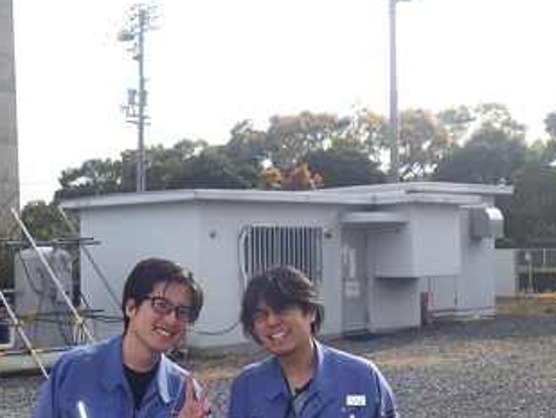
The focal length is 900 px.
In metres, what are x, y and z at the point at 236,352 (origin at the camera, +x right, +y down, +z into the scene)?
(-0.67, 2.31, 14.48)

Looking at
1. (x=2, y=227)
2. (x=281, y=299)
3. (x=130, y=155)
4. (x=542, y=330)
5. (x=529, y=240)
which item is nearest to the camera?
(x=281, y=299)

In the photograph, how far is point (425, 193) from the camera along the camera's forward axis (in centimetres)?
1951

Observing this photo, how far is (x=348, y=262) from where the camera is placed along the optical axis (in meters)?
17.0

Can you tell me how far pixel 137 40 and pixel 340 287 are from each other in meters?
23.9

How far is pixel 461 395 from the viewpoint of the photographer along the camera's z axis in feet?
32.8

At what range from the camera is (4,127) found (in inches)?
1201

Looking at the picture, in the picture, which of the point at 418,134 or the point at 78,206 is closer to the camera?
the point at 78,206

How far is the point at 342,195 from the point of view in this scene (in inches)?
713

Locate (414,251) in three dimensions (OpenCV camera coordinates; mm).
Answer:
(2508, 791, 16975)

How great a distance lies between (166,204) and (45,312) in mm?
2596

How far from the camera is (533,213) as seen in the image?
32.2 meters

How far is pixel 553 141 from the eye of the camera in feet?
92.0

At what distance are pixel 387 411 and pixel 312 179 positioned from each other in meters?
36.6

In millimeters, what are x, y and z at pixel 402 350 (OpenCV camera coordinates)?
(1970, 2263, 14583)

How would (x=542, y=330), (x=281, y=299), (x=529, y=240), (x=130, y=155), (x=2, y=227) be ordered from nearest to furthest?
(x=281, y=299)
(x=542, y=330)
(x=2, y=227)
(x=529, y=240)
(x=130, y=155)

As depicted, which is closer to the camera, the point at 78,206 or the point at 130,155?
the point at 78,206

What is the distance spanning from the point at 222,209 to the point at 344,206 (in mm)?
3024

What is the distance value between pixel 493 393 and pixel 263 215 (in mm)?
6025

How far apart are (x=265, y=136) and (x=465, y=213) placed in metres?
28.4

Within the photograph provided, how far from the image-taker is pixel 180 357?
13585 mm

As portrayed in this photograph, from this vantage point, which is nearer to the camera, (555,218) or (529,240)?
(555,218)

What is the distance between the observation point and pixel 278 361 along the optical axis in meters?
2.71
